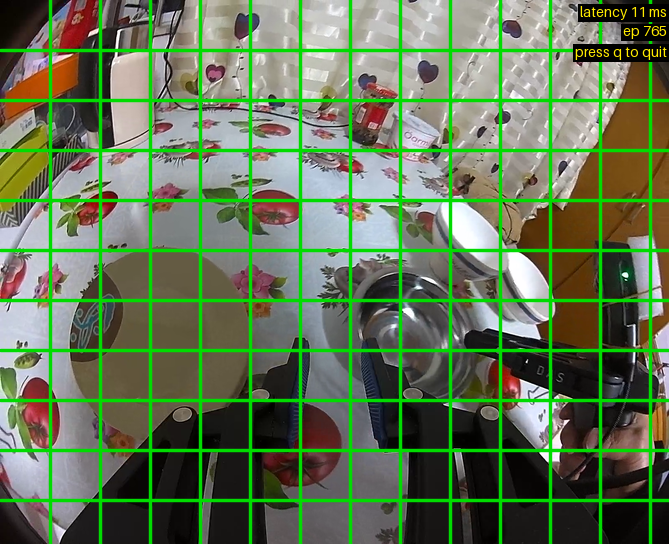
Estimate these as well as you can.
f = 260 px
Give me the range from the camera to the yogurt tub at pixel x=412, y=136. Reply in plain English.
Relative to the camera, the yogurt tub at pixel x=412, y=136 sits at a depth of 46.3 centimeters.
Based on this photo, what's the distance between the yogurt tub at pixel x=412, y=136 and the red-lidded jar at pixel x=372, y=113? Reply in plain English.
The Euclidean distance from the yogurt tub at pixel x=412, y=136 to the red-lidded jar at pixel x=372, y=113 measures 9.9 centimeters.
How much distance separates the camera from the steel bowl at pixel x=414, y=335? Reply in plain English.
Seen from the camera, the steel bowl at pixel x=414, y=335 lies at a depth of 24.3 centimeters.
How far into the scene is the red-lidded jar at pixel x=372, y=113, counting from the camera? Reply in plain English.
From the viewpoint of this photo, the red-lidded jar at pixel x=372, y=113 is 42.9 centimeters away.
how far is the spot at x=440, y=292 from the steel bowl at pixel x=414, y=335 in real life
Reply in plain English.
The segment joining the steel bowl at pixel x=414, y=335 and the spot at x=440, y=292 has a length of 4.9 centimeters.
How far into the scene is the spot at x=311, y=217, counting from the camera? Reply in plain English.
The spot at x=311, y=217 has a depth from the camera of 30.0 centimeters.
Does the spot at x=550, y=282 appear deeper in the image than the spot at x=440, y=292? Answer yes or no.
yes
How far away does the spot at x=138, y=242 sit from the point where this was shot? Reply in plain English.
By my estimate, the spot at x=138, y=242 is 21.0 centimeters from the camera.
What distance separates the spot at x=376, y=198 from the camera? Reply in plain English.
The z-distance from the camera to the spot at x=376, y=198 is 36.6 centimeters.
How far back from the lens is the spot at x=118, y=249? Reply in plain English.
The spot at x=118, y=249 is at a depth of 19.7 centimeters.
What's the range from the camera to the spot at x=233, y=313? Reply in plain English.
The picture puts the spot at x=233, y=313 at a depth of 17.4 centimeters.
